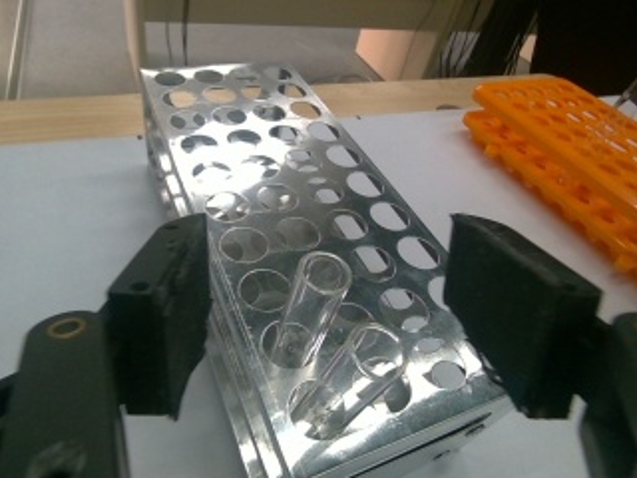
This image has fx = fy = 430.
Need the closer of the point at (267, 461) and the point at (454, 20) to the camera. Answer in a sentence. The point at (267, 461) is nearer.
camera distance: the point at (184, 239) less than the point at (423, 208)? yes
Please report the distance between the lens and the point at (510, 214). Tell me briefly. Roughly 13.8 in from the viewpoint.
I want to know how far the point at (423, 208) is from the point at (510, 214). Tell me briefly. 2.9 in or so.
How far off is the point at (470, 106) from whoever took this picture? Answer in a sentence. That's 20.5 in.
